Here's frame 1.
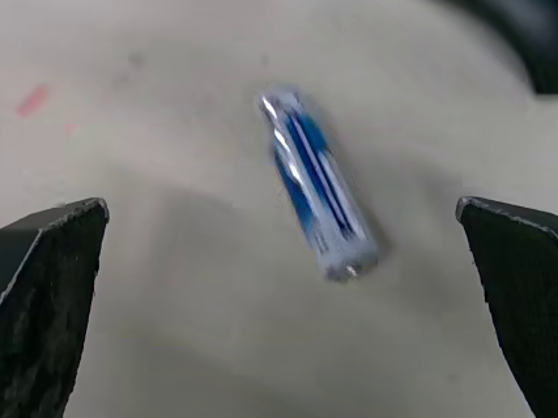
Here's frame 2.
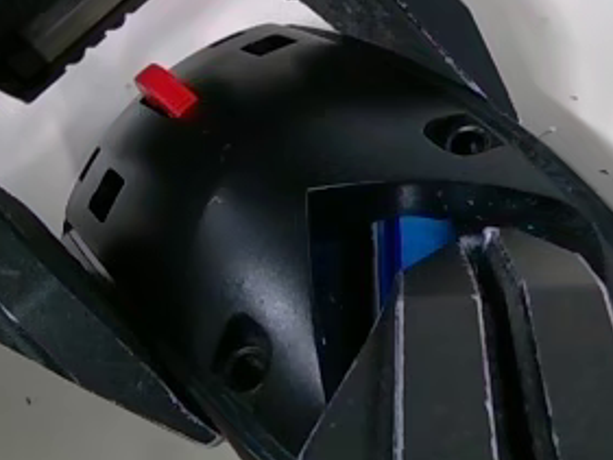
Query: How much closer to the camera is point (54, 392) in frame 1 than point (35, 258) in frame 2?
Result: 43 millimeters
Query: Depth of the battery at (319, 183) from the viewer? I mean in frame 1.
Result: 126 millimeters
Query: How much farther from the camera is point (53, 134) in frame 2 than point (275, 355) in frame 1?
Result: 69 millimeters
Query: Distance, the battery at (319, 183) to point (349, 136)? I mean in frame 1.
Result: 17 millimeters
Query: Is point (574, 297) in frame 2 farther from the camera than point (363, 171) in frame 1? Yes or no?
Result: No
